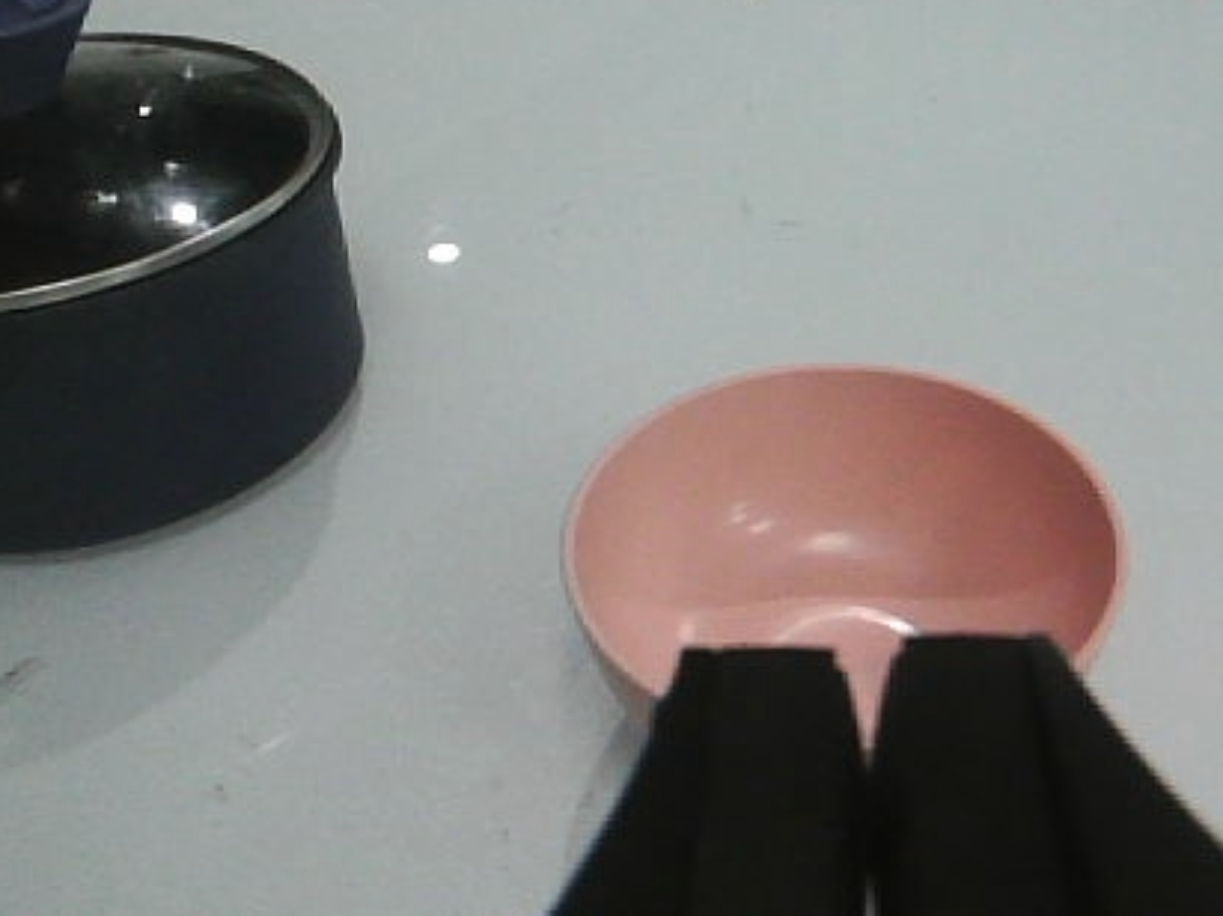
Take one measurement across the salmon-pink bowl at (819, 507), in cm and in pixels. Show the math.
Real size ≈ 13.3 cm
Opposite edges: (566, 551), (1123, 551)
Apparent size = 1123 − 566 = 557 px
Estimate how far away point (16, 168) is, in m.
0.419
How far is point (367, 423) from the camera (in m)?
0.476
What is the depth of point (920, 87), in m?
0.684
